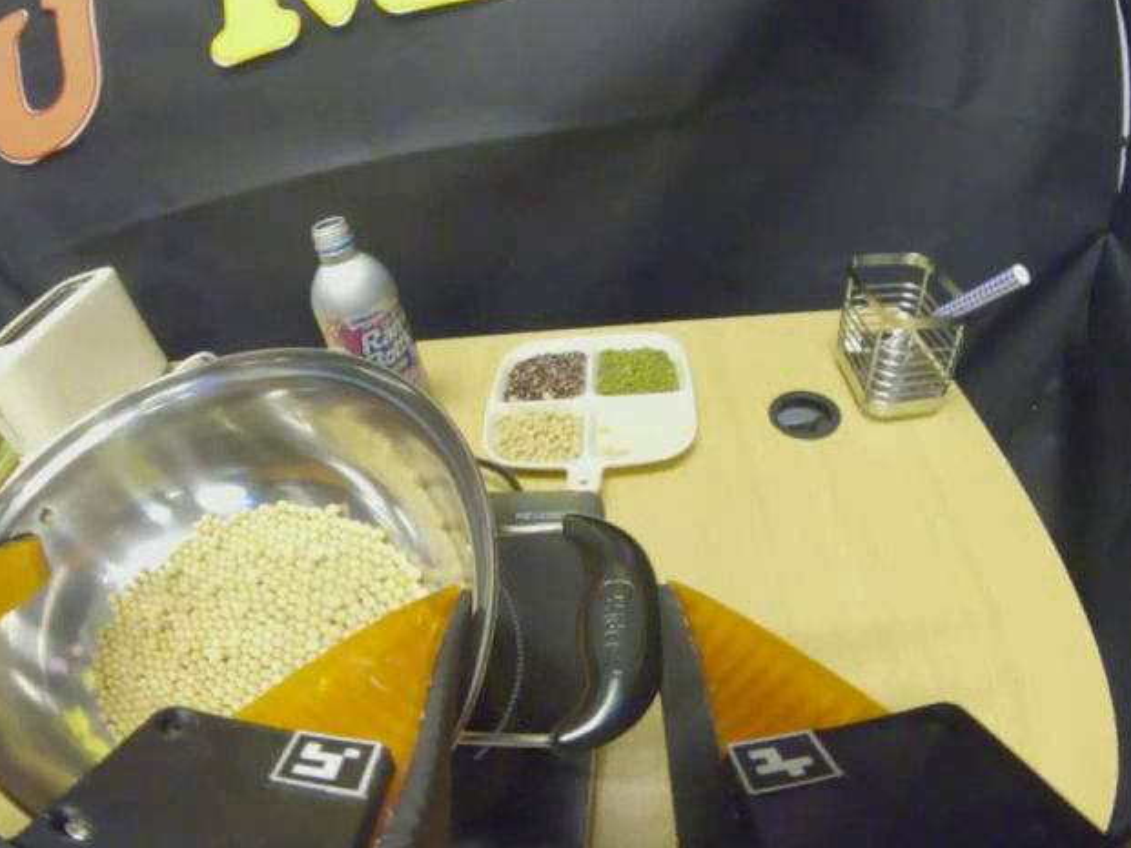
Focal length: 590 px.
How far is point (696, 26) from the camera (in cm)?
47.7
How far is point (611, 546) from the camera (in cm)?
14.5
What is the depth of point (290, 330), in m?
0.729
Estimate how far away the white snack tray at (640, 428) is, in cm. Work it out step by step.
Actual size ≈ 16.4 cm
Edges: (483, 420), (694, 405)
Size in the image = √((694 - 483)² + (420 - 405)²) = 212 px
Distance = focal length · actual size / size in the image = 590 · 16.4 / 212 = 45.6 cm
